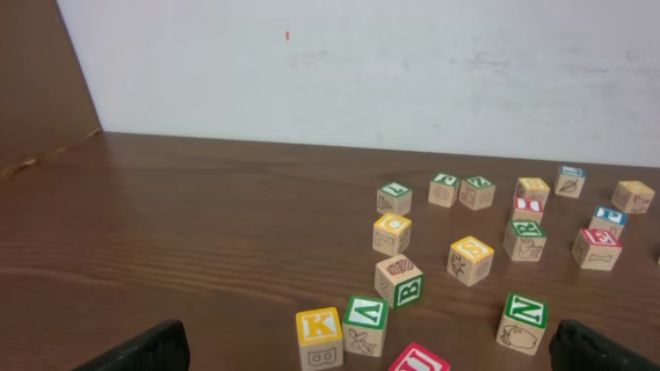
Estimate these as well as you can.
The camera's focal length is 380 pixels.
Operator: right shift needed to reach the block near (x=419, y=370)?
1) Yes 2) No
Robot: 1
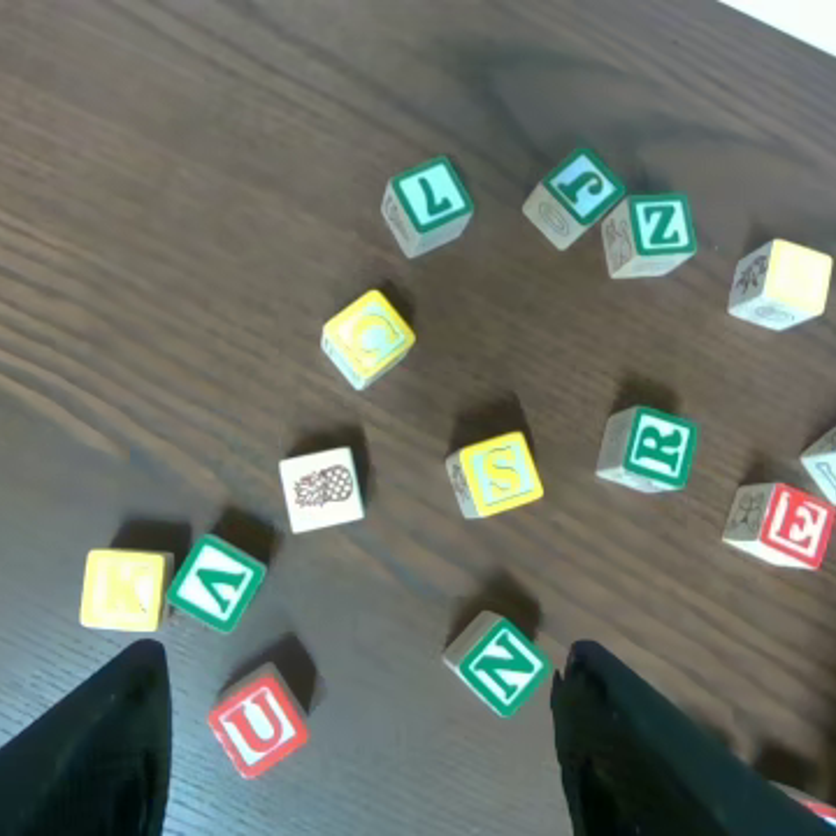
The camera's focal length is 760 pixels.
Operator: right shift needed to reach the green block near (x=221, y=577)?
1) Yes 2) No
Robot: 2
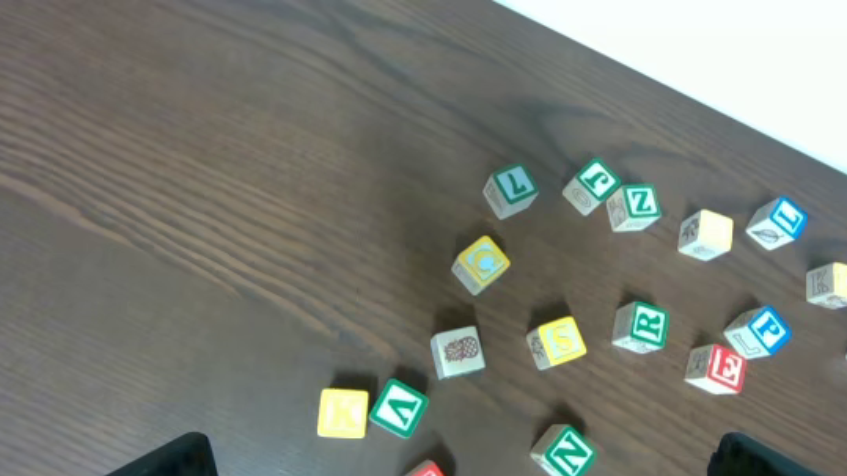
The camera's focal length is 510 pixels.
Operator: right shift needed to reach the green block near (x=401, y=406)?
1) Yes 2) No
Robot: 2
